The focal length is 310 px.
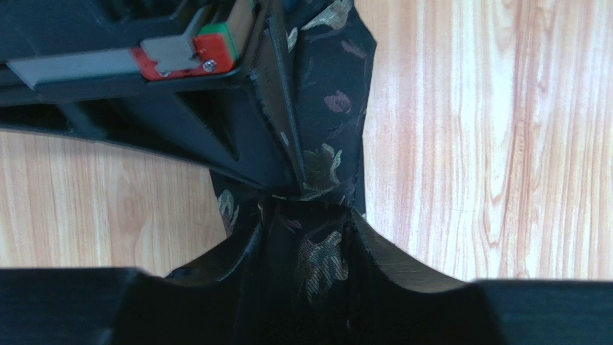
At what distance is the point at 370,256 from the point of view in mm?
90

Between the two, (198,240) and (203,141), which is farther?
(198,240)

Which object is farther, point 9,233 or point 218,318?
point 9,233

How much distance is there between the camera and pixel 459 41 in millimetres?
151

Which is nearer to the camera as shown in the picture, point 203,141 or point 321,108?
point 203,141

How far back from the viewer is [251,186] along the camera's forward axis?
0.467 feet

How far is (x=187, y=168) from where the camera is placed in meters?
0.152

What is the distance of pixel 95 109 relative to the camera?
0.314 feet

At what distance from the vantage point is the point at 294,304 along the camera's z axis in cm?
11.6

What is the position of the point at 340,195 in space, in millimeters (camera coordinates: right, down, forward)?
(13, 9, 138)

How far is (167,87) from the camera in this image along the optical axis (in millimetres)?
69

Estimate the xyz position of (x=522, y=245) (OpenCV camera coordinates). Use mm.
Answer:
(114, 38, 167)

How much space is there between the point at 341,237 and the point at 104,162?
119 millimetres

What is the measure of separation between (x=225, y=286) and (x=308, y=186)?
7.7 centimetres

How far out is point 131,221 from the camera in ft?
0.504

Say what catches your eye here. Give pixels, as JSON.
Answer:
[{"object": "dark tie", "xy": [327, 165]}]

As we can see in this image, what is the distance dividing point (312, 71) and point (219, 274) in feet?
0.323

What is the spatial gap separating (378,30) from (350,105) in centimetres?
4.1
